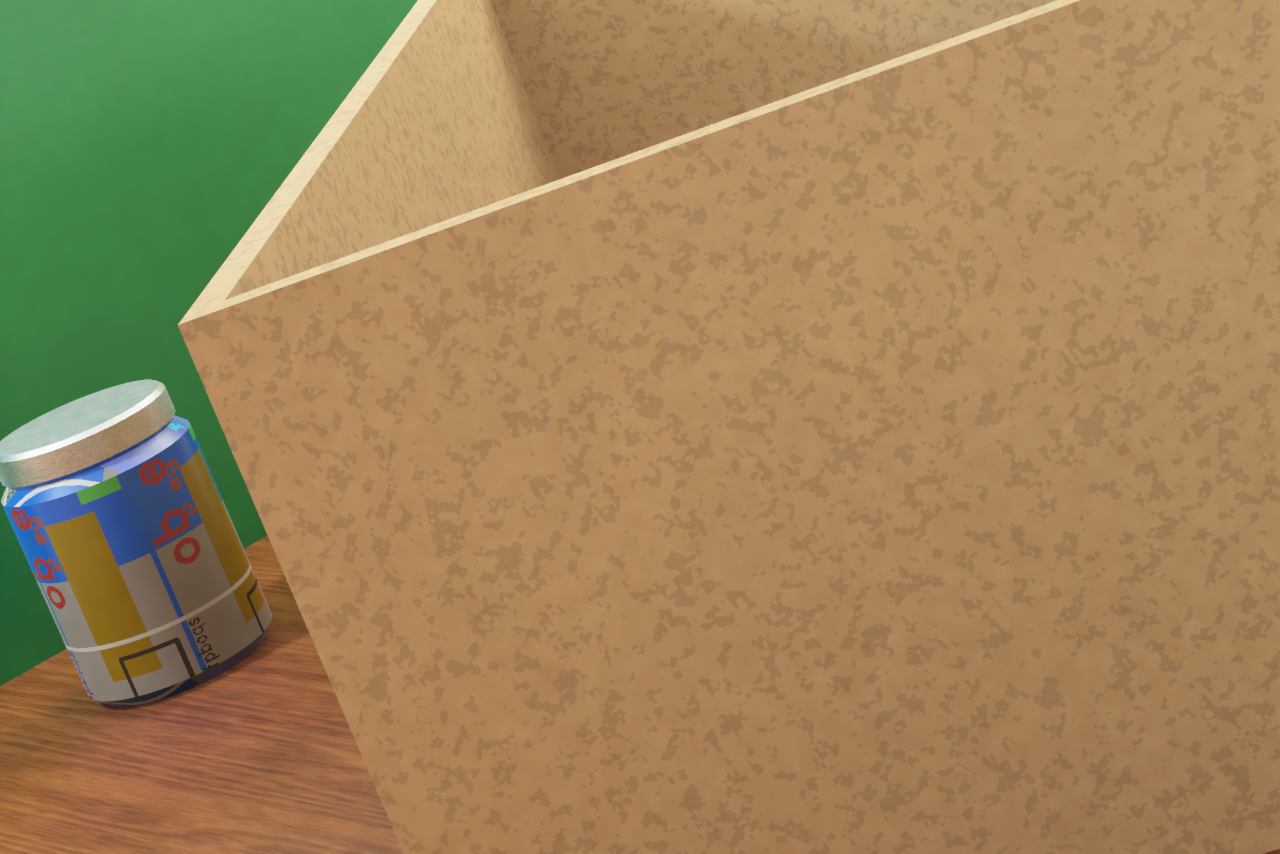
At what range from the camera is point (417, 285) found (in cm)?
78.8

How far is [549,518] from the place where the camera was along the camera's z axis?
803 mm

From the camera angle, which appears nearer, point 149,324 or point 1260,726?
point 1260,726

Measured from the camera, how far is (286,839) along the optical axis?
109.3cm

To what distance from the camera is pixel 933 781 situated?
818 mm

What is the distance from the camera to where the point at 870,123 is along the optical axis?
2.527ft

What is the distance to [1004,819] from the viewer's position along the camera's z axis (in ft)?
2.689

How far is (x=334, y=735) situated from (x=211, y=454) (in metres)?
0.317

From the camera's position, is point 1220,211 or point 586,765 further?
point 586,765

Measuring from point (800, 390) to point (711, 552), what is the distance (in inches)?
1.85

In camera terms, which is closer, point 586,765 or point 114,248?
point 586,765

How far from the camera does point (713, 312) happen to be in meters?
0.786

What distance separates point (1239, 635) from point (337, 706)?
1.592 ft

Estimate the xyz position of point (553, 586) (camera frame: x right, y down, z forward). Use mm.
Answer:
(-21, 40, 808)

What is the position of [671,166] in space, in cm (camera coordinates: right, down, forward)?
(0.7, -6.2, 77.6)

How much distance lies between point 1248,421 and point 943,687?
10.0 centimetres

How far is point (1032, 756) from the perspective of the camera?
814mm

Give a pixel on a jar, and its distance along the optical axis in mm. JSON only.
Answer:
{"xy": [131, 545], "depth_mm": 1278}
